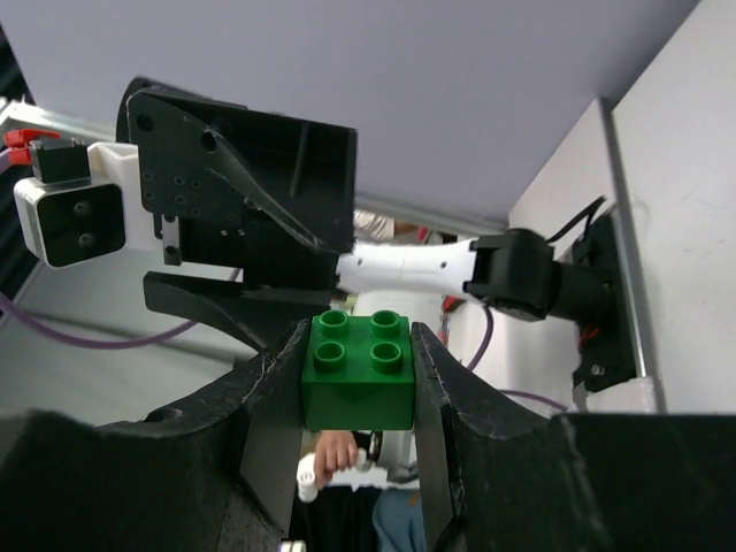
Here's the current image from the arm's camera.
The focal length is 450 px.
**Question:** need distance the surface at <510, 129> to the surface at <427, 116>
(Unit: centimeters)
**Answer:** 13cm

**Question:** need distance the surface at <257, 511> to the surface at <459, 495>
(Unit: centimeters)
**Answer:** 4cm

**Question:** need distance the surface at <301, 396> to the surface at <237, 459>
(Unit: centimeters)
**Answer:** 5cm

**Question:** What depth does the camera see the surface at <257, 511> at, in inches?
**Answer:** 3in

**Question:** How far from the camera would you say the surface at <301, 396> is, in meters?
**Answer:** 0.12m

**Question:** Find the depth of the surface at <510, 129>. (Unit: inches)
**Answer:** 27in

